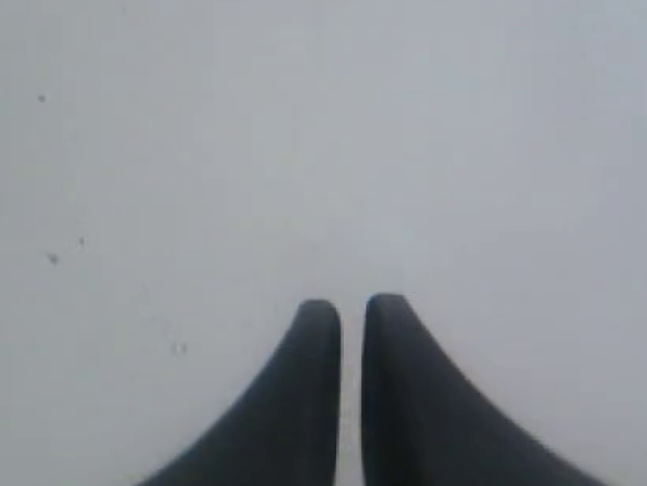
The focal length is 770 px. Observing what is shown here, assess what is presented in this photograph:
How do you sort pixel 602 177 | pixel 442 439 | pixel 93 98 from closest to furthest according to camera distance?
pixel 442 439, pixel 93 98, pixel 602 177

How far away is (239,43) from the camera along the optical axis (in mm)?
683

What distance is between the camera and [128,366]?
74.1 cm

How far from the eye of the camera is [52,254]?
0.717 m

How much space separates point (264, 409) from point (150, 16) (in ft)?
2.076

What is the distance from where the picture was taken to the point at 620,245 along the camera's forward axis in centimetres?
80.3

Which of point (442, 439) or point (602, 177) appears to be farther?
point (602, 177)

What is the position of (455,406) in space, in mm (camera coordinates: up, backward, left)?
(-17, -85, -14)

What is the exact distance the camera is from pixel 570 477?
2.68 inches

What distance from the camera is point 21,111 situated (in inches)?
26.87

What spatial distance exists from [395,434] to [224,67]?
64.0 cm

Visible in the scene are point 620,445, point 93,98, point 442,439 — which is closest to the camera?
point 442,439

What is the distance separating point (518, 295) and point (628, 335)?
138mm

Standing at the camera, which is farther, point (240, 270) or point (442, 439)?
point (240, 270)

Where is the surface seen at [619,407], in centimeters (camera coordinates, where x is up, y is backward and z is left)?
(-18.0, -86.5, -32.5)

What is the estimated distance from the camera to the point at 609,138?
0.753 metres

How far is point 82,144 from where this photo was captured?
27.63 inches

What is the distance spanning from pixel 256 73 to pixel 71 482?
0.403 metres

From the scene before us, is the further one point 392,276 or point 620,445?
point 620,445

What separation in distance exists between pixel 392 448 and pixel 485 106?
0.677 m

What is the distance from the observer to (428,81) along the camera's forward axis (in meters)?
0.714

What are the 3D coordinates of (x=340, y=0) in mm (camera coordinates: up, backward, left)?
(215, -675, -15)

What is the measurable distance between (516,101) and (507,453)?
693mm
